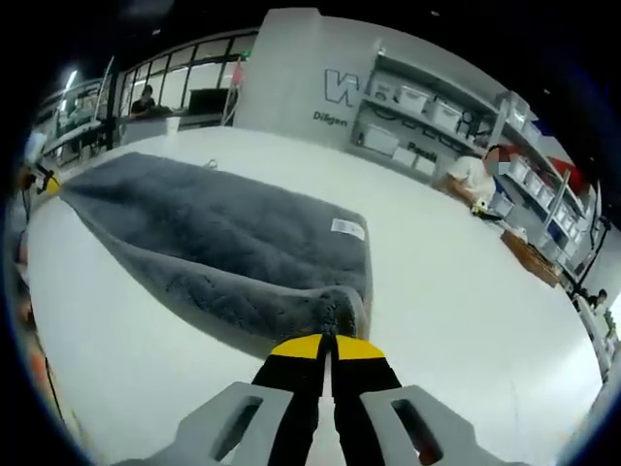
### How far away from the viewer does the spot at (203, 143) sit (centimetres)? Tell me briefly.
Depth: 58.4 centimetres.

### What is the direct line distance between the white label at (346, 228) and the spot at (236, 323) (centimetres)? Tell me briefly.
Roughly 20.9 centimetres in a straight line.

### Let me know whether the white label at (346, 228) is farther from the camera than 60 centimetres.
No

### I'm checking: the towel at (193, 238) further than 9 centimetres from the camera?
Yes

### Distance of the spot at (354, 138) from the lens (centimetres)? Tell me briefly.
Close to 238.7 centimetres.

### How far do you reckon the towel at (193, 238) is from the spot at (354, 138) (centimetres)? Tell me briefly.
Looks like 262.9 centimetres.

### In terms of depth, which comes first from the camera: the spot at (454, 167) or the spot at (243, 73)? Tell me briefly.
Closer: the spot at (454, 167)

